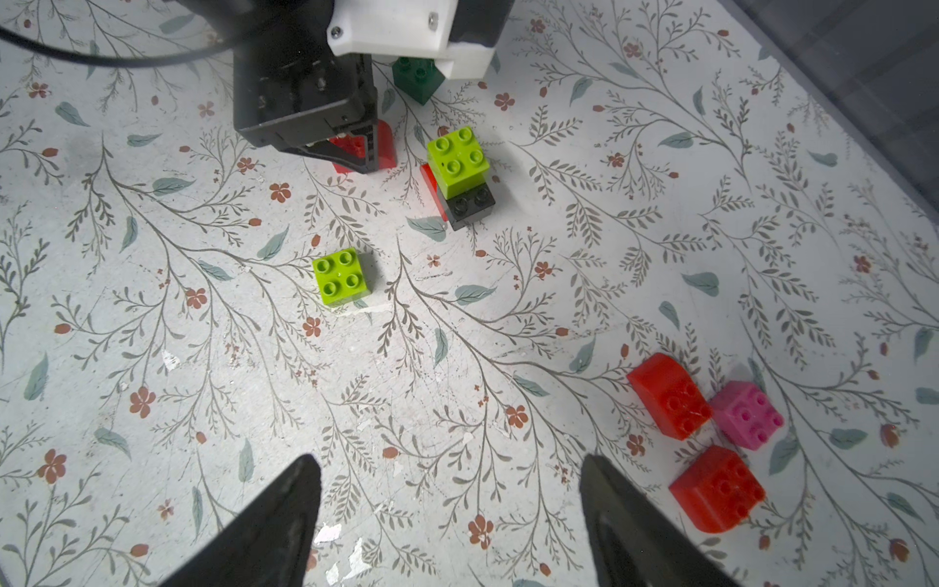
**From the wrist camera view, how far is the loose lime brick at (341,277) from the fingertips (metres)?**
0.171 m

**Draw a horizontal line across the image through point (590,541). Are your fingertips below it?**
no

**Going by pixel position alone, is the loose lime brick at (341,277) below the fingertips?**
no

